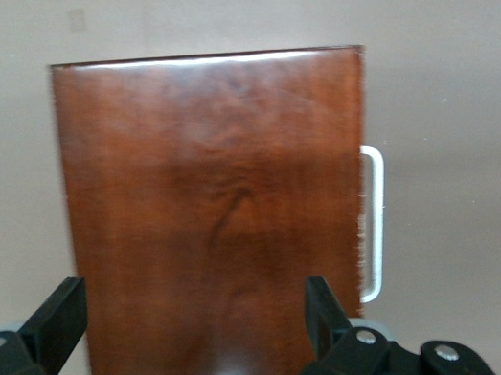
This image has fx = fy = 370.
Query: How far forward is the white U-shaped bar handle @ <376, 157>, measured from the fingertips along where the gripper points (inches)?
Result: 13.8 inches.
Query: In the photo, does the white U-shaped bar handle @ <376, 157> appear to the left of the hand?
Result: No.
